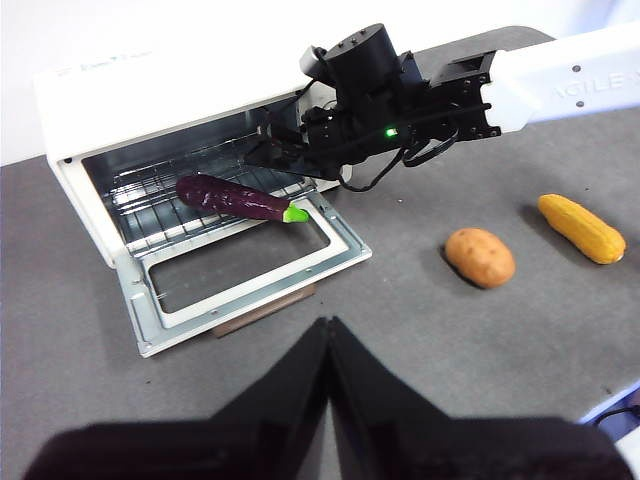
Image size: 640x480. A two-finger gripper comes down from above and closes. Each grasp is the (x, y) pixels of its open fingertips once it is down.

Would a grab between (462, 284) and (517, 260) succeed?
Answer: Yes

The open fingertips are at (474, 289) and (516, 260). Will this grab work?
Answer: Yes

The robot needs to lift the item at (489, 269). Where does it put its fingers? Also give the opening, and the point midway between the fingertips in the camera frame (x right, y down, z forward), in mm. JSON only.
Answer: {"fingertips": [[449, 269], [519, 268]], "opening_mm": 88, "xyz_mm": [197, 36, 573]}

